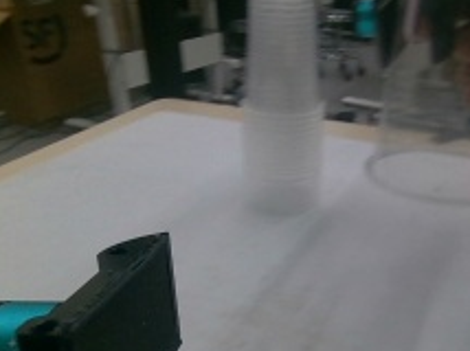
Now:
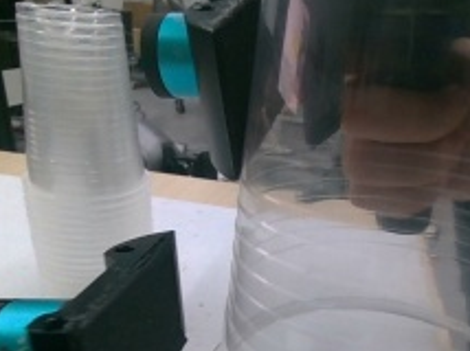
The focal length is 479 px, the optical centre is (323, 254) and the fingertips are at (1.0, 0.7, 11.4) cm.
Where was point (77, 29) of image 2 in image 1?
out of view
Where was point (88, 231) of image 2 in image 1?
[281, 141]
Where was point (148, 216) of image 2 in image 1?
[320, 139]
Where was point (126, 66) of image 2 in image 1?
[314, 21]
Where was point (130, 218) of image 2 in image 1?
[308, 134]
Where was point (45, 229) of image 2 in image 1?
[253, 138]
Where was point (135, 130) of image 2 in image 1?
[315, 68]
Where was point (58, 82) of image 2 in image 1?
[270, 33]
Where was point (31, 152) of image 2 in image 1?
[249, 83]
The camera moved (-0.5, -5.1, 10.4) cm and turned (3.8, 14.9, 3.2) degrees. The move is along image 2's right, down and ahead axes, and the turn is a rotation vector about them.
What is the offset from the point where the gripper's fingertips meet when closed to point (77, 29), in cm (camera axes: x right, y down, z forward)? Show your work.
In image 1: out of view, so can't triangulate
Depth ≈ 23.2 cm
Right of the camera ≈ -12.0 cm
Down from the camera ≈ -11.1 cm
From the fingertips = (right, down, depth) - fingertips = (-12.0, -11.1, 23.2) - (1.0, 0.7, 11.4) = (-13.0, -11.8, 11.8) cm
Between the fingers? no
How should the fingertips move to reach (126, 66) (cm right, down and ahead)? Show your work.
In image 1: (314, 21)
Lens distortion: small
Without the rotation = (314, 21) rotated by (-3.8, -14.9, -3.2) degrees = (176, 55)
Disparity in x = 176 - 126 = 50 px
Pixels from centre = 176 - 323 = -147 px
Depth = (focal length * move right - pixels from centre * move ahead) / disparity = (479 * (-0.5) - (-147) * 10.4) / 50 = (-239.5 - (-1528.8)) / 50 = 1289.3 / 50 = 25.8 cm
Right of the camera = (x - centre x) * depth / focal length = (126 - 323) * 25.8 / 479 = -10.6 cm
Down from the camera = (y - centre y) * depth / focal length = (66 - 254) * 25.8 / 479 = -10.1 cm
From the fingertips = (right, down, depth) - fingertips = (-10.6, -10.1, 25.8) - (1.0, 0.7, 11.4) = (-11.6, -10.8, 14.4) cm
Between the fingers? no
